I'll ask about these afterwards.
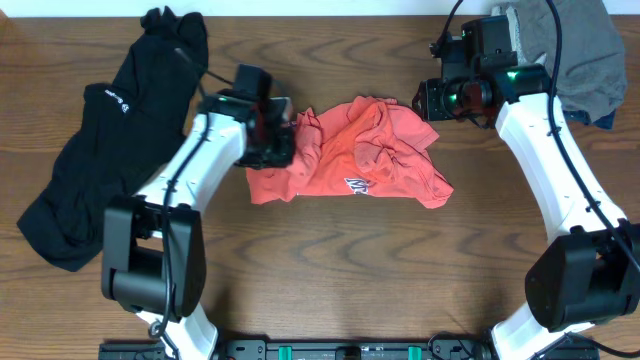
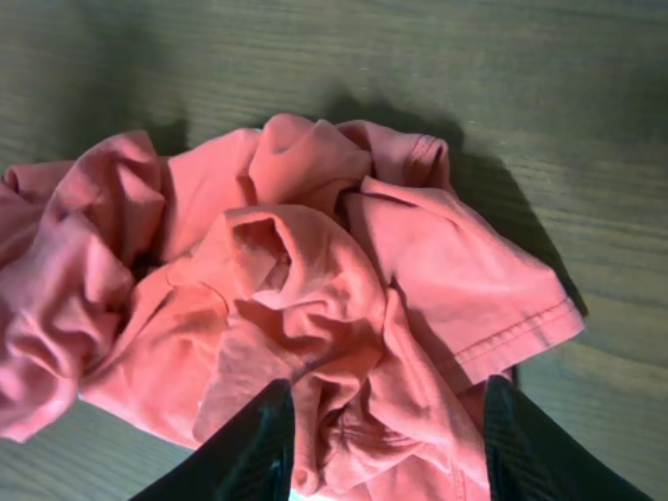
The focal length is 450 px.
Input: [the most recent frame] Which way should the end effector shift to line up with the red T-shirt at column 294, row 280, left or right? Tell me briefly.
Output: Left, no doubt.
